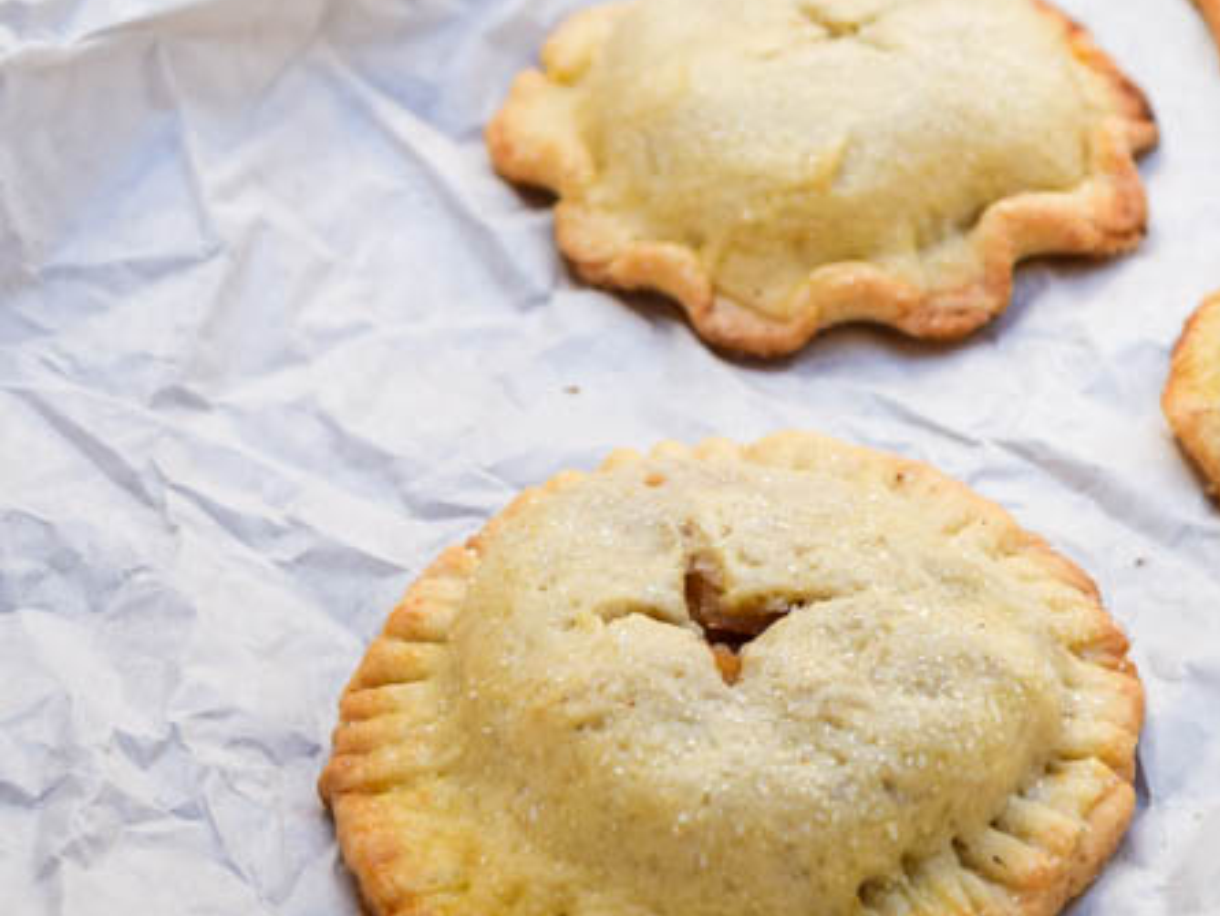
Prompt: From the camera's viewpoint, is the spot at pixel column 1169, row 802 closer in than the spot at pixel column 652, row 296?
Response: yes

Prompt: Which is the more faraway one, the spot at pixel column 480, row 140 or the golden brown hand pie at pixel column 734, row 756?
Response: spot at pixel column 480, row 140

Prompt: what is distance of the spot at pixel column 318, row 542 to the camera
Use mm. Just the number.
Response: 467

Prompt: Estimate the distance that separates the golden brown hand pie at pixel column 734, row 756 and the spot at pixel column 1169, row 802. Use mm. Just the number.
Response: 54

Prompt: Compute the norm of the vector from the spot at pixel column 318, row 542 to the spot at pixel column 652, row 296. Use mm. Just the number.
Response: 64

